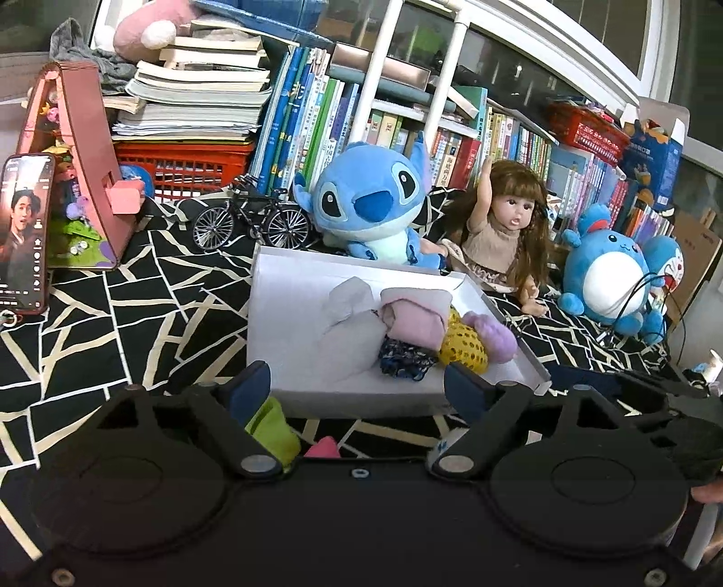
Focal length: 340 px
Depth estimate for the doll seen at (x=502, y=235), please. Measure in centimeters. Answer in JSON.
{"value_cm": 50.6}
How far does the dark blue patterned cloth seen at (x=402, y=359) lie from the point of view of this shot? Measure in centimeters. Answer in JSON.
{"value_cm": 28.6}
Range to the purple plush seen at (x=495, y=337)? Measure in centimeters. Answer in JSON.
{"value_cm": 31.6}
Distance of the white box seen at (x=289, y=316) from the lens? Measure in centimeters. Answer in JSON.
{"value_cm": 34.2}
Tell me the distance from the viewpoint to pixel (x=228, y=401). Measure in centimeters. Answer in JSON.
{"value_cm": 9.8}
